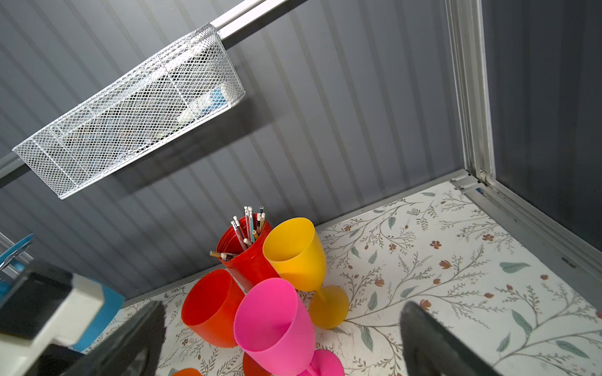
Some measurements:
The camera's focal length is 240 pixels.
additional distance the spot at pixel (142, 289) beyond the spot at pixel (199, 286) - 14 inches
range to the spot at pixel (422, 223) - 19 inches
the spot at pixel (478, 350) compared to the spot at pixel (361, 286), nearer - The spot at pixel (478, 350)
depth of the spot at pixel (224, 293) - 15 inches
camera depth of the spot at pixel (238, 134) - 20 inches
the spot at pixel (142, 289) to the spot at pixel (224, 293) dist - 21 inches
